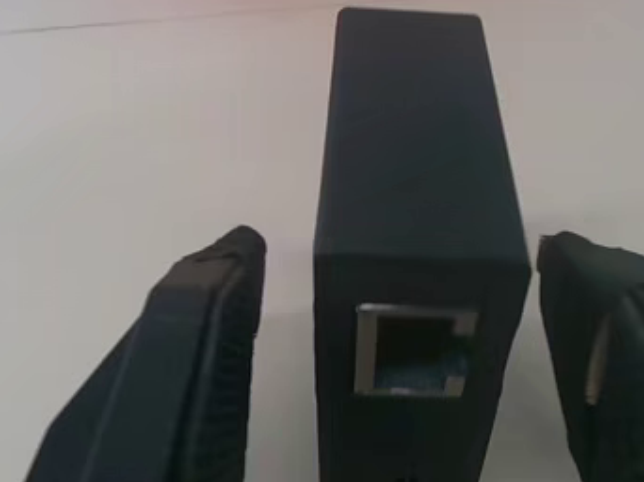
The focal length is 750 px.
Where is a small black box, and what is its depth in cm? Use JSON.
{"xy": [417, 275], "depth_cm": 7.9}
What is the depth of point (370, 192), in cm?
8.6
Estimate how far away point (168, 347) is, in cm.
6.9
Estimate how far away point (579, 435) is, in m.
0.091
